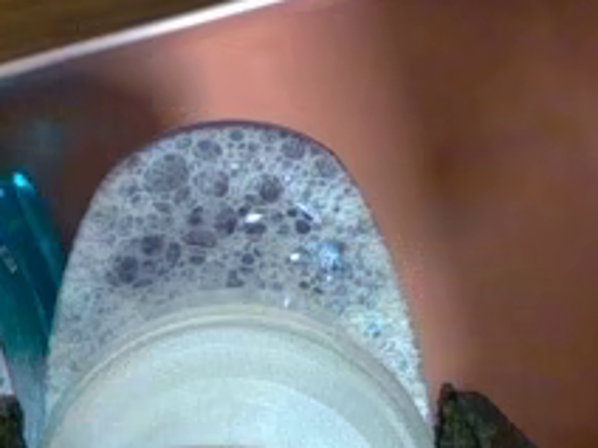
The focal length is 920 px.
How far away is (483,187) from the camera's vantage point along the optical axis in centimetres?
25.4

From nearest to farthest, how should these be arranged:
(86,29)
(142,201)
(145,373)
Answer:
(145,373) < (142,201) < (86,29)

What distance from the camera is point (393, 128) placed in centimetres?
25.0

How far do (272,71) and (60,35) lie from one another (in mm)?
58

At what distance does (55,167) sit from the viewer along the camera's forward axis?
0.245m

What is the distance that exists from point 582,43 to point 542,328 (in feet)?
0.258

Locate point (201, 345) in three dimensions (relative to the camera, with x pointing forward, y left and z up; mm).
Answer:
(92, 10, -12)

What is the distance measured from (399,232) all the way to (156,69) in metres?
0.080

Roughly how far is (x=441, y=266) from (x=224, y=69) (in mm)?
80

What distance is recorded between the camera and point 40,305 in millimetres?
208

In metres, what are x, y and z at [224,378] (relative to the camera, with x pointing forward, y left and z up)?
(0.088, 0.007, -0.014)

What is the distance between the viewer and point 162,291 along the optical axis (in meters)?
0.108

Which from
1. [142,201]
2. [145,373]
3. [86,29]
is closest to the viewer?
[145,373]

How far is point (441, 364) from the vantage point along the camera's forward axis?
0.262 meters

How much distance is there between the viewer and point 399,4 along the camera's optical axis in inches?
9.59

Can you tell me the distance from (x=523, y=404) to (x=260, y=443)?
7.73 inches

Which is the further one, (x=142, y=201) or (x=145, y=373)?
(x=142, y=201)

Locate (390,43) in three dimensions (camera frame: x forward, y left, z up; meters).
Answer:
(0.245, -0.025, 0.049)

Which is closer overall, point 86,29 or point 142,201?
point 142,201

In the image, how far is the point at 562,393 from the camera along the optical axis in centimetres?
26.4

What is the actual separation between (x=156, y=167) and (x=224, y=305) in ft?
0.082

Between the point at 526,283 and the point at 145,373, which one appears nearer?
the point at 145,373

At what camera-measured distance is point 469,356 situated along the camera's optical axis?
262 millimetres
